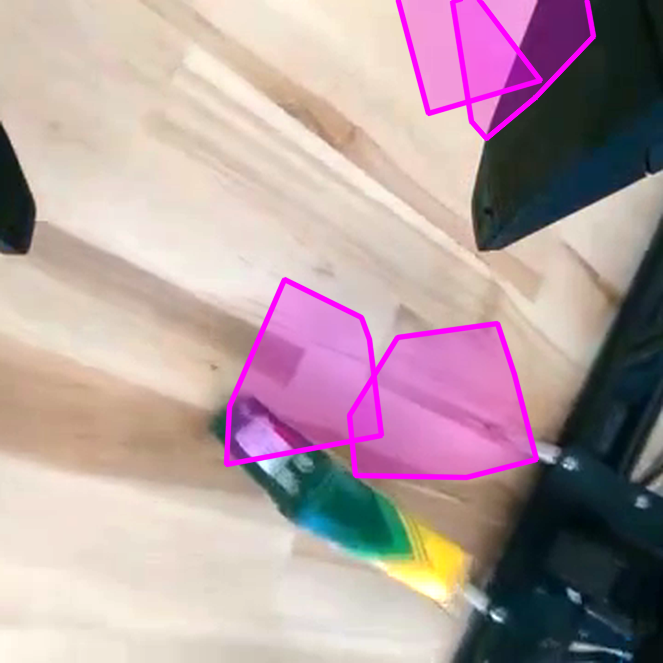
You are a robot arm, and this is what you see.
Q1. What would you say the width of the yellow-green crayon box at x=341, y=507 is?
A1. About 0.026 m across.

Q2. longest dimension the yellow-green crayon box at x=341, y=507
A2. I'd guess 0.132 m.

